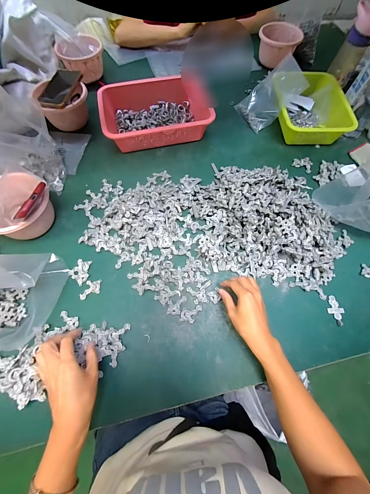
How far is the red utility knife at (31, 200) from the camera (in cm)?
39.5
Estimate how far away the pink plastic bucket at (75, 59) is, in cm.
70.0
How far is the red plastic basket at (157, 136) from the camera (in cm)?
62.4
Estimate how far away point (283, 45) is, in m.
0.71
